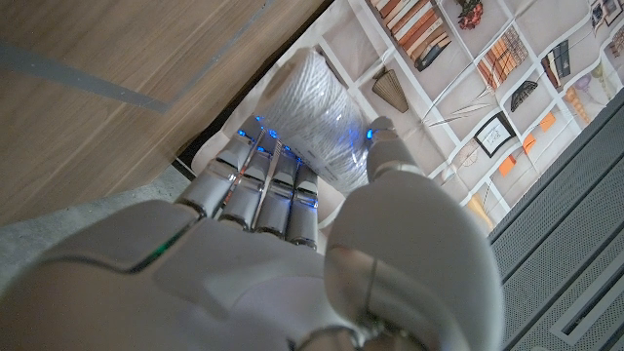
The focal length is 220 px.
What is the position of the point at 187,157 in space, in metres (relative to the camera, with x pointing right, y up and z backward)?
(-0.348, 0.062, -0.626)

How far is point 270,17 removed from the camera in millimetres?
408

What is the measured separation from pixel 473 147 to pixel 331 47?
53.4 cm

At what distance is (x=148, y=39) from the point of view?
9.23 inches

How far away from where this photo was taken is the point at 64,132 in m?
0.242

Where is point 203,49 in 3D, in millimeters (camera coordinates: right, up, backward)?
(-156, 181, -322)

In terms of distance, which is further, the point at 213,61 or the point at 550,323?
the point at 550,323

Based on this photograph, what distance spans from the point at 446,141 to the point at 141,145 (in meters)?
0.791

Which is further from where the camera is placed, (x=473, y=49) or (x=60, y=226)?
(x=473, y=49)

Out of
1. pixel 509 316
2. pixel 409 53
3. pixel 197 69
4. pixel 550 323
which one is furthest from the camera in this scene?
pixel 509 316

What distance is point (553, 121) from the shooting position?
2.374 feet

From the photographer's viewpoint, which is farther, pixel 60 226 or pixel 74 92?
pixel 60 226

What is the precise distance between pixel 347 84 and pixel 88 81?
21.76 inches

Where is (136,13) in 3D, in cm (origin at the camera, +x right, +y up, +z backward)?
(-15.9, 14.4, -20.1)

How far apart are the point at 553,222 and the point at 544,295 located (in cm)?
41.9

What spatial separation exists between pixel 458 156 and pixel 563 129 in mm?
396

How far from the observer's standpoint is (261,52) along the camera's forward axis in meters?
0.508

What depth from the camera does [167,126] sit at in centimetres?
42.4

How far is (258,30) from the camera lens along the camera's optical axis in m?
0.414

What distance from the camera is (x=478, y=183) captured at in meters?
0.714

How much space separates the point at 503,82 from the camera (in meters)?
0.676

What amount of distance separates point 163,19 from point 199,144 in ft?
1.392

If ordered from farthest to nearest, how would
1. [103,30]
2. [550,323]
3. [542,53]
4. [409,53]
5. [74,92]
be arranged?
[550,323] > [542,53] > [409,53] > [74,92] > [103,30]
